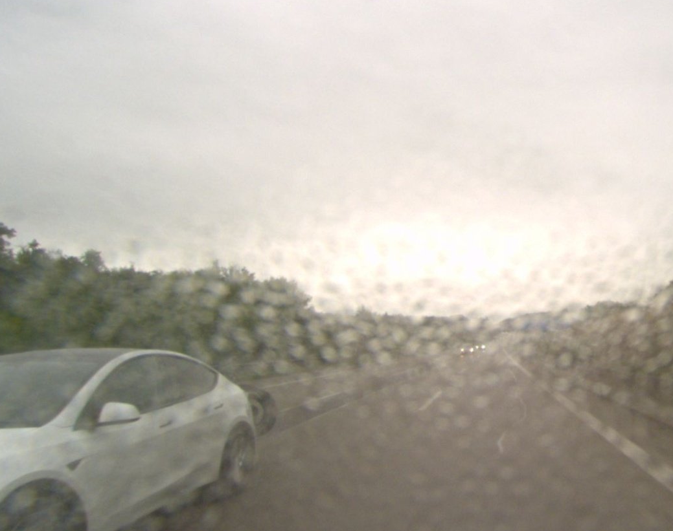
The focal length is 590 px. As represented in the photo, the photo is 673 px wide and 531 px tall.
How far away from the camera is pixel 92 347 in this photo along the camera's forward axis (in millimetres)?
27294

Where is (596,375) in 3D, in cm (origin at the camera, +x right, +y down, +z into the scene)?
(779, 322, 1628)

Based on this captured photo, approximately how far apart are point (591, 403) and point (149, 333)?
23.1m

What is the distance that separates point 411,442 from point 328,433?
7.63ft

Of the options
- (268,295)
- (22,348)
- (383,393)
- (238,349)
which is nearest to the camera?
(383,393)

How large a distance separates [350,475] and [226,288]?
117 feet

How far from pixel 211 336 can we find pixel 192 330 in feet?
12.2

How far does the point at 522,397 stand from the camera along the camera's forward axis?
16672 millimetres

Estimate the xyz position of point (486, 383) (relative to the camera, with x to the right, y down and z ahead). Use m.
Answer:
(6.01, 4.65, 22.53)

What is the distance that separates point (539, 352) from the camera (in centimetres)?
3846

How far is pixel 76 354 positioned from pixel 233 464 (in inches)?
894

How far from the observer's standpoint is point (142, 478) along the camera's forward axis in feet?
16.2

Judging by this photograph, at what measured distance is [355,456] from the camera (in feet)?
29.2

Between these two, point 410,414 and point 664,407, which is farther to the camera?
point 410,414

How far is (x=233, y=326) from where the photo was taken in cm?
4037

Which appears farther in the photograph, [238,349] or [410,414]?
[238,349]

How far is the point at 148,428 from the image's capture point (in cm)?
487

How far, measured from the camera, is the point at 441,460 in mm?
8143

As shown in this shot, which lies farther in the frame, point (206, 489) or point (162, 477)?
point (206, 489)

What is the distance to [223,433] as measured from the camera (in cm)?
631

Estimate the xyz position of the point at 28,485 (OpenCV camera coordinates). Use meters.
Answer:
(-1.79, 1.36, 3.99)

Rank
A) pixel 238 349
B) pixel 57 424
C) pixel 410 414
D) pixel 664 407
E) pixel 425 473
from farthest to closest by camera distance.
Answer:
pixel 238 349 > pixel 410 414 > pixel 664 407 > pixel 425 473 > pixel 57 424

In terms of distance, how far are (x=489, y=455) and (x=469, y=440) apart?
1454mm
